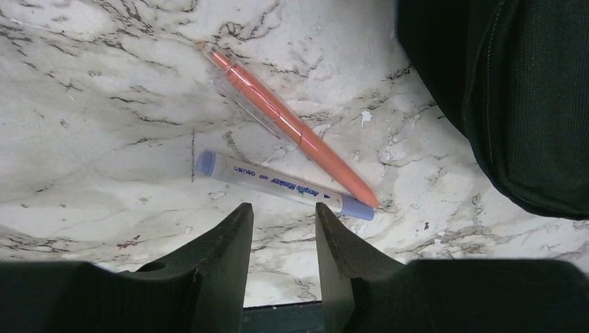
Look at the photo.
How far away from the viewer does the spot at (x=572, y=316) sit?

30 mm

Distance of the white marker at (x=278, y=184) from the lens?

168 mm

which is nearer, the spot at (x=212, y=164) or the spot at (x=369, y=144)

the spot at (x=212, y=164)

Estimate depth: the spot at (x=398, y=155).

195 mm

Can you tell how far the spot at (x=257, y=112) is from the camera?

148 mm

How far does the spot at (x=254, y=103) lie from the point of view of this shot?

145 mm

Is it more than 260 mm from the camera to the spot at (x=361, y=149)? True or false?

false

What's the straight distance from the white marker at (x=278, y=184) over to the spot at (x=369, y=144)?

61 mm

